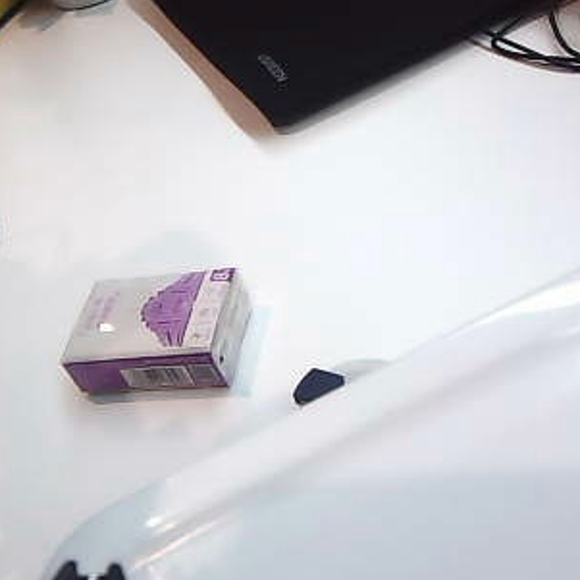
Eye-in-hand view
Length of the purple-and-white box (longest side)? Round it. 8 centimetres.
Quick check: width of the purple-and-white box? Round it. 5 centimetres.
